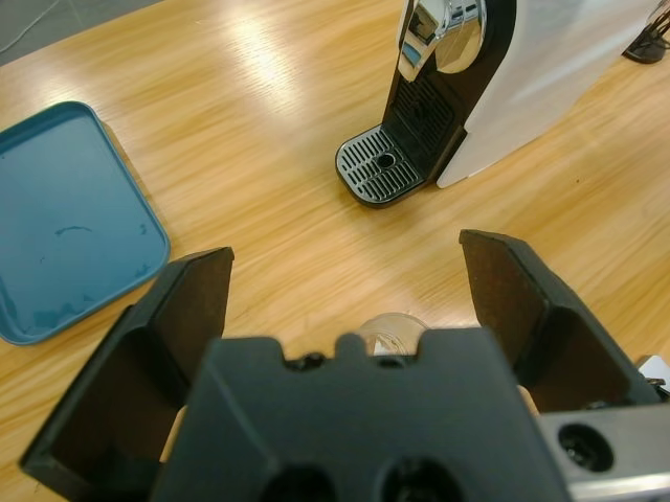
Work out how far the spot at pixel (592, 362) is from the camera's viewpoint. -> about 6.7 cm
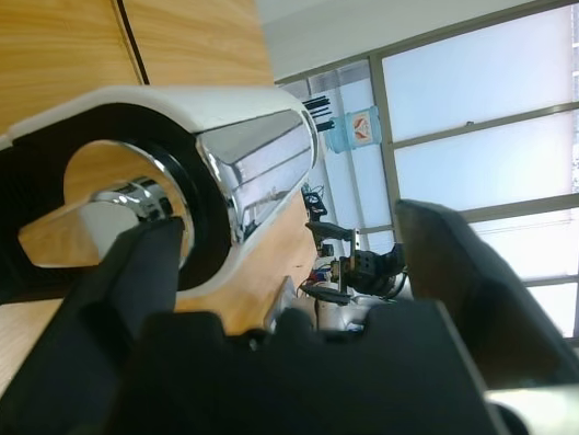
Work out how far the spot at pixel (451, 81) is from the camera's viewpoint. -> about 226.2 cm
